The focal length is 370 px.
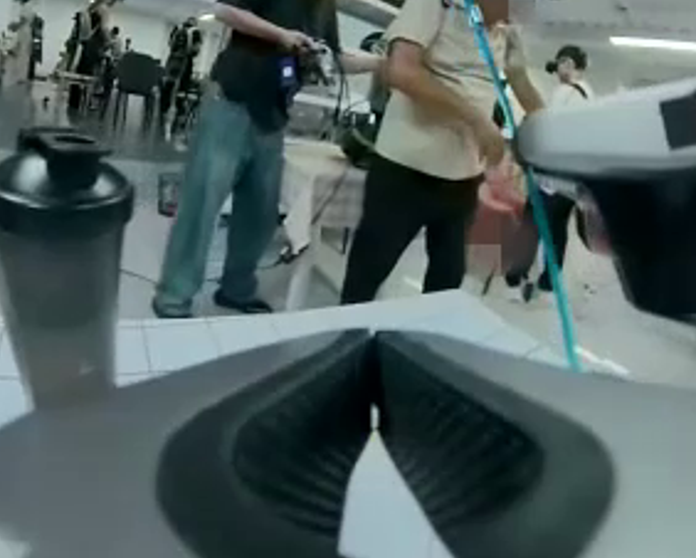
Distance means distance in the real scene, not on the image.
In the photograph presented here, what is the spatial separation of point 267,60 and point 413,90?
544 mm

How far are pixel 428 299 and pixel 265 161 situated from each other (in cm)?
104.4

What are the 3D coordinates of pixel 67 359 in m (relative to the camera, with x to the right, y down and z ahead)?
(-0.182, 0.064, 0.228)

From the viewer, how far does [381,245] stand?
1288 millimetres

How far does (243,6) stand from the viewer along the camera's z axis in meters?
1.006

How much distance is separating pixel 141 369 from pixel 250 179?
1.193m

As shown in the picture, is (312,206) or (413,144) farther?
(312,206)

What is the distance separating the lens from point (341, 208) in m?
1.392

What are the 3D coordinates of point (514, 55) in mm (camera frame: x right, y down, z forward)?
(593, -744, 1057)

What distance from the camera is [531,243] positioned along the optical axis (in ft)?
7.660

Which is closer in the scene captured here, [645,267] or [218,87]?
[645,267]

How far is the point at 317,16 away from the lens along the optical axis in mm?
1168

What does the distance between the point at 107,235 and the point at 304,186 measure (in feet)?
3.805

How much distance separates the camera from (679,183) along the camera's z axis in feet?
0.341

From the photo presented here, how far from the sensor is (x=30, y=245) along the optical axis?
0.174 metres

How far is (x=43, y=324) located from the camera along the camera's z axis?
206mm

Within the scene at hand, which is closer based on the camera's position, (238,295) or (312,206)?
(312,206)

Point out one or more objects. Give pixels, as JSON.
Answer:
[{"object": "star stick", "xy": [534, 193]}]
